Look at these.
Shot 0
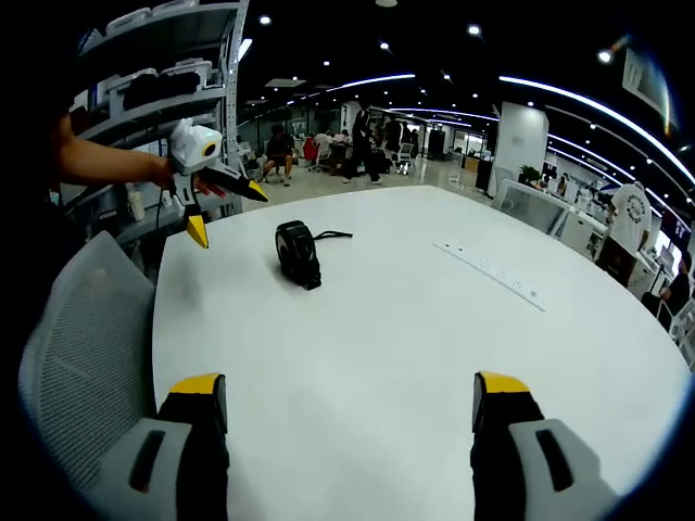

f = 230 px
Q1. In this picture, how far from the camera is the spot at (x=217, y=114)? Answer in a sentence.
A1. From where the picture was taken, the spot at (x=217, y=114) is about 110.1 centimetres away.

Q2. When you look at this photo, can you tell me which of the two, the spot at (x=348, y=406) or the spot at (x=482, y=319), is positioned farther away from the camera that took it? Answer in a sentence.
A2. When the spot at (x=348, y=406) and the spot at (x=482, y=319) are compared by camera distance, the farther is the spot at (x=482, y=319).

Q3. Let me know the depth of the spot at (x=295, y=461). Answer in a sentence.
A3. The estimated depth of the spot at (x=295, y=461) from the camera is 14.6 centimetres.

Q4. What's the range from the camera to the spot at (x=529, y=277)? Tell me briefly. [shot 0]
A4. The depth at the spot at (x=529, y=277) is 41.3 centimetres.

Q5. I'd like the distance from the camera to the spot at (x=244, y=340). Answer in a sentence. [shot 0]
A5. Measured from the camera, the spot at (x=244, y=340) is 26.0 centimetres away.

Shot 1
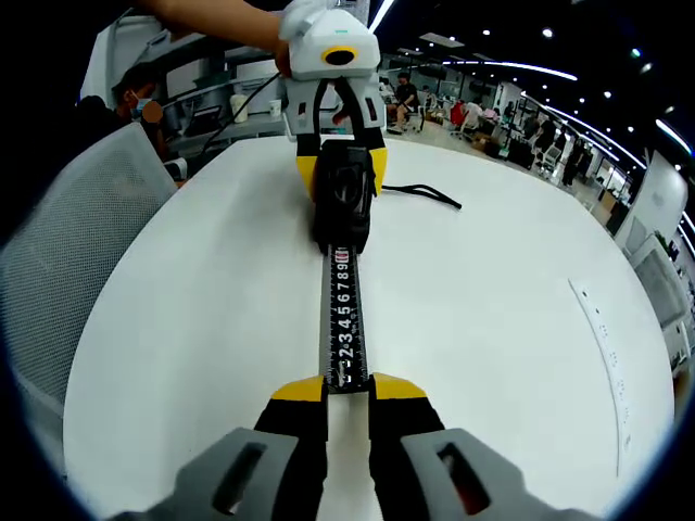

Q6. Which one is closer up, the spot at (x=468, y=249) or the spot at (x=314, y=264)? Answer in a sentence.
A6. Depth-wise, of the spot at (x=468, y=249) and the spot at (x=314, y=264), the nearer is the spot at (x=314, y=264).

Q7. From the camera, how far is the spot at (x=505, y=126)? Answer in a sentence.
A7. The camera is separated from the spot at (x=505, y=126) by 316.8 centimetres.

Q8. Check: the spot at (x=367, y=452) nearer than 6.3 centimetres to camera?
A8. No

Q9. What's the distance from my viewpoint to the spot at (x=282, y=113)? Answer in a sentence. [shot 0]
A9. The picture puts the spot at (x=282, y=113) at a depth of 493.6 centimetres.

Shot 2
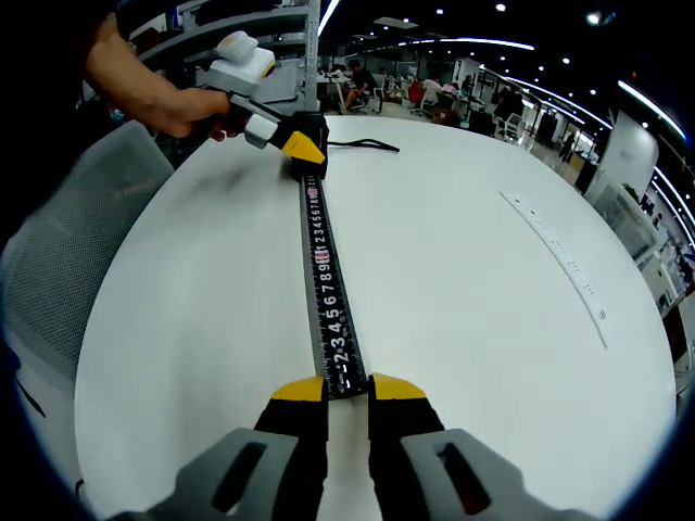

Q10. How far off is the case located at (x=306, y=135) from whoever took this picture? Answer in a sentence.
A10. From the viewpoint of this photo, the case located at (x=306, y=135) is 24.0 centimetres away.

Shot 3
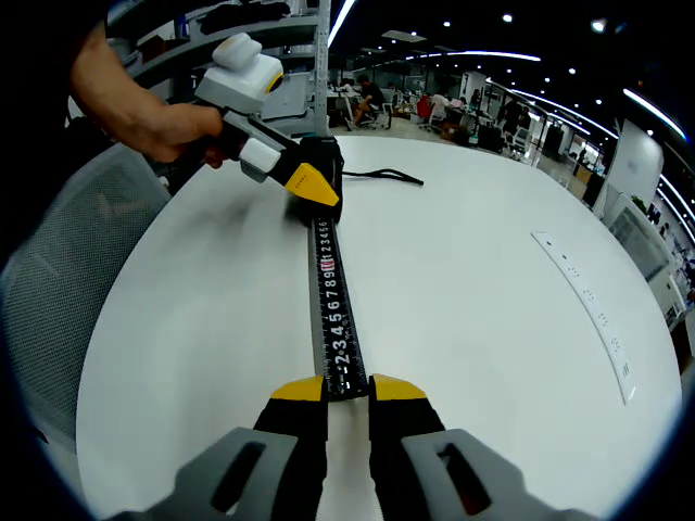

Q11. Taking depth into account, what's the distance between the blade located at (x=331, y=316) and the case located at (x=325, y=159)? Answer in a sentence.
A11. The straight-line distance between the blade located at (x=331, y=316) and the case located at (x=325, y=159) is 14.9 centimetres.

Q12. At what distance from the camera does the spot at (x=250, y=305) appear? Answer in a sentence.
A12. In this image, the depth of the spot at (x=250, y=305) is roughly 16.9 centimetres.

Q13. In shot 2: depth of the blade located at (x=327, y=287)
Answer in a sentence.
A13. The z-distance from the camera to the blade located at (x=327, y=287) is 15.8 centimetres.

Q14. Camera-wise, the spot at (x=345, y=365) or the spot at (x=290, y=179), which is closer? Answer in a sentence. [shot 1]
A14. Looking at the spot at (x=345, y=365) and the spot at (x=290, y=179), what sits nearer the lens is the spot at (x=345, y=365).

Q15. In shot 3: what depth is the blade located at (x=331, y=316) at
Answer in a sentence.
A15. The depth at the blade located at (x=331, y=316) is 14.9 centimetres.

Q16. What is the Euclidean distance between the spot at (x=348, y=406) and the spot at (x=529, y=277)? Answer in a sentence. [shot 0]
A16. The straight-line distance between the spot at (x=348, y=406) and the spot at (x=529, y=277) is 47.9 centimetres.

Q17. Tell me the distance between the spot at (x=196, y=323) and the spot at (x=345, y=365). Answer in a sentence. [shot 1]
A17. In the real scene, the spot at (x=196, y=323) and the spot at (x=345, y=365) are separated by 11.7 centimetres, point to point.

